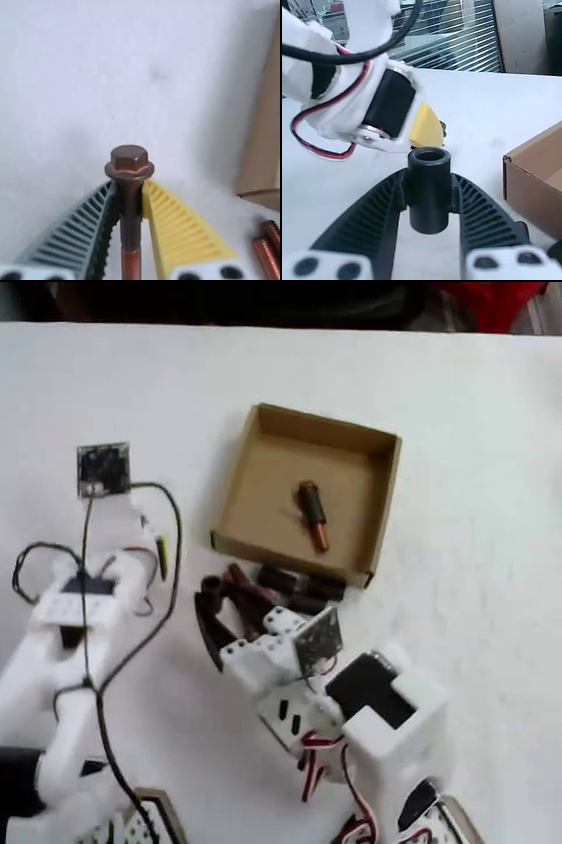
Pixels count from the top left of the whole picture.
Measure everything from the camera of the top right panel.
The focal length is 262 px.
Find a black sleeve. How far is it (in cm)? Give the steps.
Location: (428, 195)
Edges: (427, 147), (427, 234)
Apparent size = 234 - 147 = 87 px
Actual size ≈ 4.3 cm
Distance from the camera = focal length · actual size / apparent size = 262 · 4.3 / 87 = 12.9 cm
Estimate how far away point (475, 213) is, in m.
0.10
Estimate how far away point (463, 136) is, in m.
0.31
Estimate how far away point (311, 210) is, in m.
0.23
